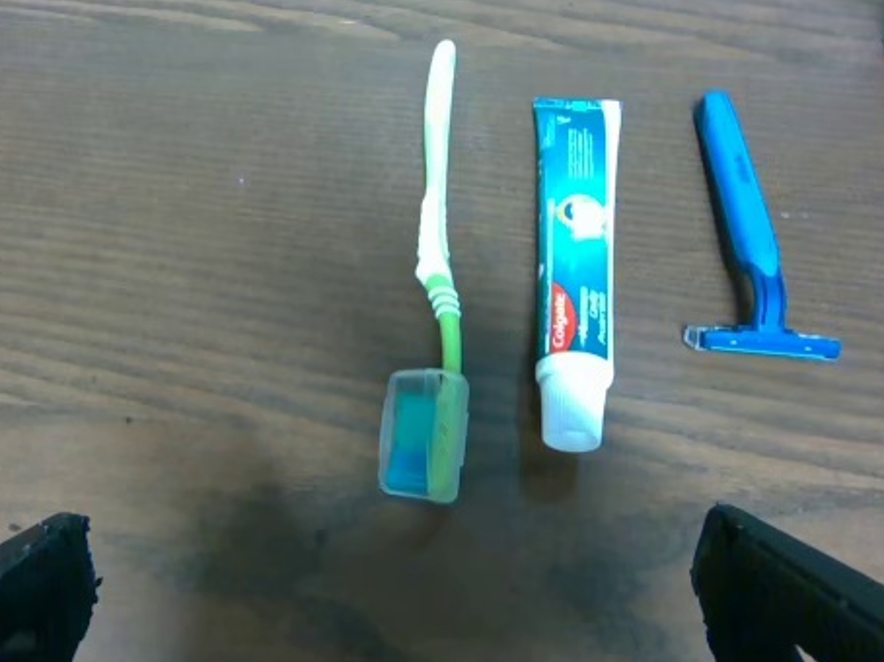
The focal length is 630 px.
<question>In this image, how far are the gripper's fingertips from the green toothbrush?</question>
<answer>It measures 8.7 centimetres.</answer>
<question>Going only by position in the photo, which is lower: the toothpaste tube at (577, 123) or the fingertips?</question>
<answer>In the photo, the fingertips appear lower than the toothpaste tube at (577, 123).</answer>
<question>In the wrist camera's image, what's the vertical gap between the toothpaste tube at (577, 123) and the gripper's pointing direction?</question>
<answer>Target offset 3.5 centimetres up.</answer>
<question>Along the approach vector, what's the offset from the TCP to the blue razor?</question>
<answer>10.1 centimetres.</answer>
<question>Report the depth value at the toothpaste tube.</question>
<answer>Around 23.3 centimetres.</answer>
